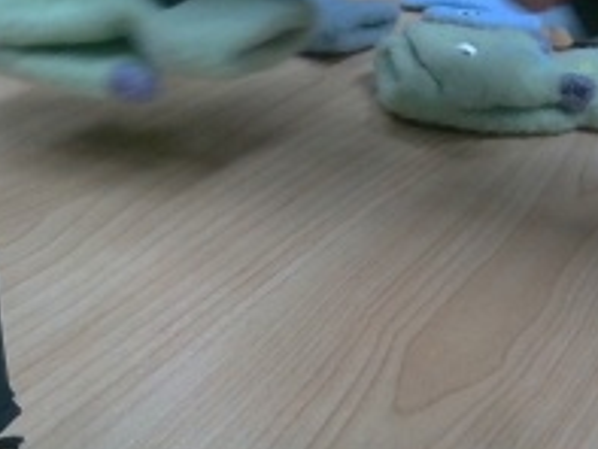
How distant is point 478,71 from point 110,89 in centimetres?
14.7

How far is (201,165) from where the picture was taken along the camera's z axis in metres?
0.247

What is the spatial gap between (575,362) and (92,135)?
191 mm

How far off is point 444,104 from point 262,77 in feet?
0.293

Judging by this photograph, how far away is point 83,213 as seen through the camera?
0.714ft

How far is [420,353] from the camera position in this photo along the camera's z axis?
0.175 meters

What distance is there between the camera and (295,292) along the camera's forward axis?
19.2 centimetres

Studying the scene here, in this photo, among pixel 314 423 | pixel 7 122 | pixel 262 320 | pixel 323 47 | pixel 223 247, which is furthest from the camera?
pixel 323 47

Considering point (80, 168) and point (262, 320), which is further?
point (80, 168)

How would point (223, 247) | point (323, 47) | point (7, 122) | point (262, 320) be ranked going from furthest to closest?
point (323, 47), point (7, 122), point (223, 247), point (262, 320)

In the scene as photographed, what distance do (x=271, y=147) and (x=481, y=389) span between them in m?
0.131

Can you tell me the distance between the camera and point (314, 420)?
15.5 centimetres

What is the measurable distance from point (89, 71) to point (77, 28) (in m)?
0.014

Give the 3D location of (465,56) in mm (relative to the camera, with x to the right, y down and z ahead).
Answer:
(68, -69, 281)

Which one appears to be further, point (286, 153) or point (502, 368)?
point (286, 153)

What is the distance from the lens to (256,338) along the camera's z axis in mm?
176

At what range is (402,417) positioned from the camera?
0.518ft

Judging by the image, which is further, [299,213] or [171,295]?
[299,213]

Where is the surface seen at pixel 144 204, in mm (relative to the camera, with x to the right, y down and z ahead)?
(-53, -7, 224)

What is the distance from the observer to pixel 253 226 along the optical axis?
218 millimetres

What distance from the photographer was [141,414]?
15.3 cm

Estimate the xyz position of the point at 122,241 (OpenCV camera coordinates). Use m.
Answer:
(-0.056, 0.005, 0.207)

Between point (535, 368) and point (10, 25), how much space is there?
7.47 inches
